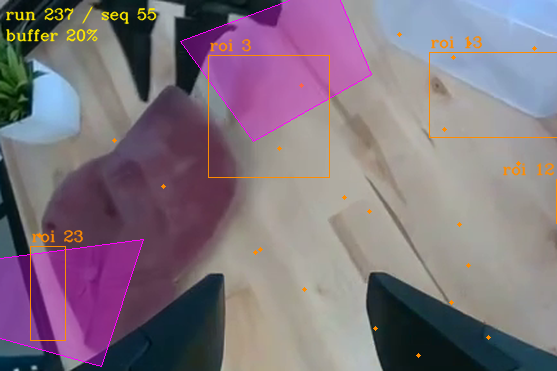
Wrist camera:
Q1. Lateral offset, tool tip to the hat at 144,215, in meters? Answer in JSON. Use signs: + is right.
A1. {"right_m": -0.122}

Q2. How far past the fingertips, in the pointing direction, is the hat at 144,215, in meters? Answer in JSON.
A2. {"estimate_m": 0.269}

